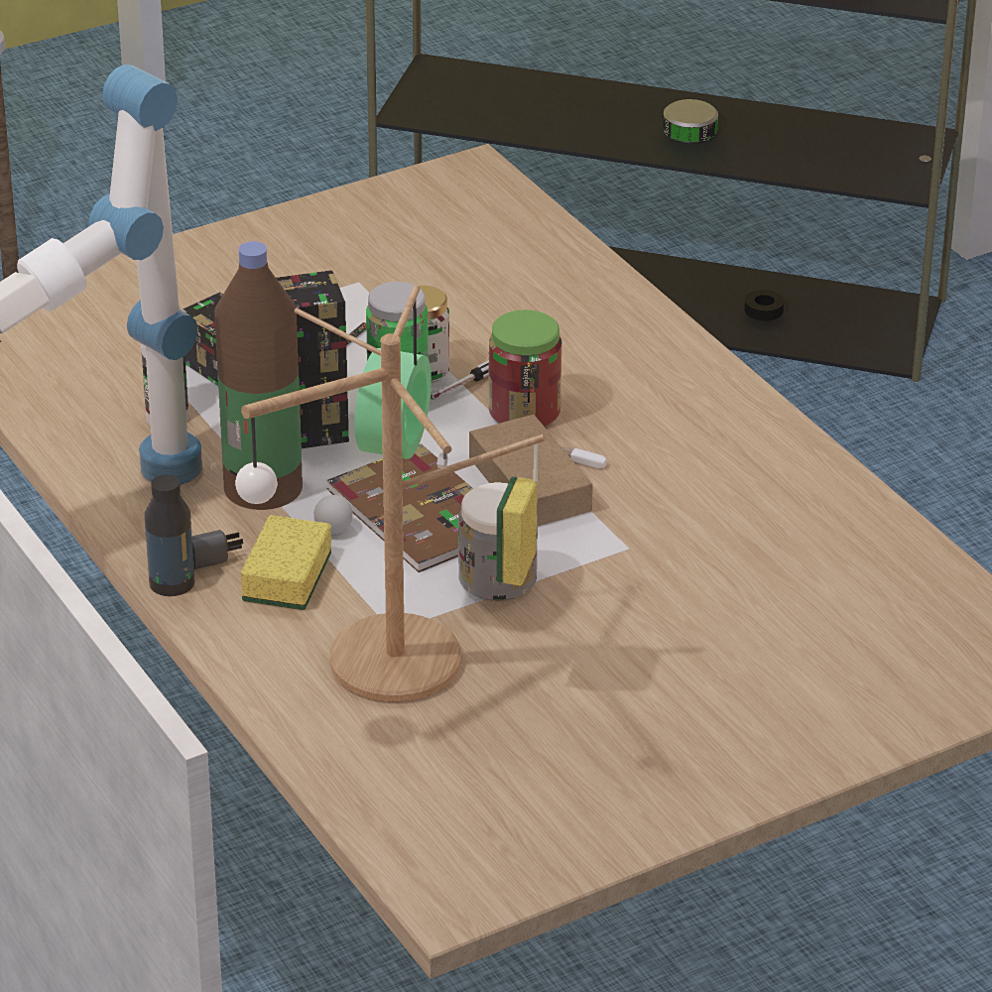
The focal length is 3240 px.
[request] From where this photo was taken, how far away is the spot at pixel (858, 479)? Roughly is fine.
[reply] 12 feet
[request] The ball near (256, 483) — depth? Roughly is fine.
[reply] 10 feet
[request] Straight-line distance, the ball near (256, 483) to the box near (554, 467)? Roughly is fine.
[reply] 2 feet
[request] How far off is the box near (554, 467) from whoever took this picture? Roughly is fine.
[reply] 12 feet
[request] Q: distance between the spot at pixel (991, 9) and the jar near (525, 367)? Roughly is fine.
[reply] 6 feet
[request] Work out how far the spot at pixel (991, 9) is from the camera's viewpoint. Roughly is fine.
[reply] 17 feet
